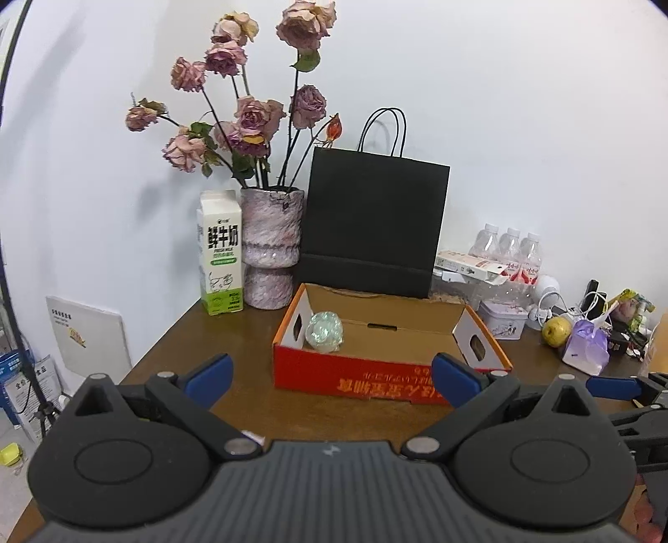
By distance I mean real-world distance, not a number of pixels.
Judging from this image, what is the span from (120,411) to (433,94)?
2.363 feet

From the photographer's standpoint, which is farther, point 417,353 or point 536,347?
point 536,347

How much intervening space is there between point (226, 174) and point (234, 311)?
31.0 centimetres

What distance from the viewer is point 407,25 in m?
0.509

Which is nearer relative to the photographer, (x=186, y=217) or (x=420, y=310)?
(x=420, y=310)

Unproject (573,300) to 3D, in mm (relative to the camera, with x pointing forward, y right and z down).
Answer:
(698, 693, 62)

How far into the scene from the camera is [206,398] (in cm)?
10.9

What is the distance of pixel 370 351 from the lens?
0.519m

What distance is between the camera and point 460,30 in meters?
0.498

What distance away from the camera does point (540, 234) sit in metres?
0.650

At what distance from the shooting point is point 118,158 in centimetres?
63.8

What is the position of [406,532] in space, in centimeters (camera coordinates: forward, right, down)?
(3.6, 1.2, 4.0)

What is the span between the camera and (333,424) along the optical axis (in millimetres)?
350

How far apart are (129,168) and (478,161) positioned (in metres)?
0.855

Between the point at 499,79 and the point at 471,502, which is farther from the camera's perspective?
the point at 499,79

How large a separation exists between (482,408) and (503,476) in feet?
0.096

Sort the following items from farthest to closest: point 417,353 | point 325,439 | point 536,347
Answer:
point 536,347 → point 417,353 → point 325,439

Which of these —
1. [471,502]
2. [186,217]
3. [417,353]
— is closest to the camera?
[471,502]

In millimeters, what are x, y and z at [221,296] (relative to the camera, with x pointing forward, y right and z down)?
(570, -213, 34)

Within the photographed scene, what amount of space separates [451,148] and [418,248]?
0.254 meters

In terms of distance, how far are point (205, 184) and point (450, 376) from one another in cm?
69.2

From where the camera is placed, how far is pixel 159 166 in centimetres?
64.5

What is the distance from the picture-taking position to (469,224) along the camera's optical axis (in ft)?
2.160
